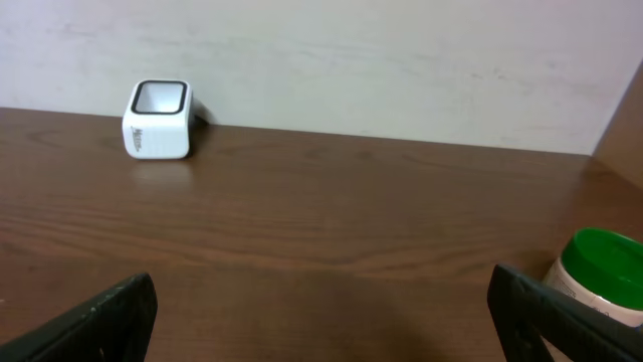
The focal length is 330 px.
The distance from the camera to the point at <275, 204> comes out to 0.414m.
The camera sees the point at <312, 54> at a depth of 0.542m.
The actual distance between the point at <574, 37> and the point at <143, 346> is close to 0.707m.
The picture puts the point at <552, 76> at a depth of 0.567m.
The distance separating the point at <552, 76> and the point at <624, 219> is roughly 0.263m.
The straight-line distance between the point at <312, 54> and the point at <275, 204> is 0.275m.
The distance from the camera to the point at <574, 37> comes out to 0.534m.
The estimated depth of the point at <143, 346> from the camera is 0.086m.
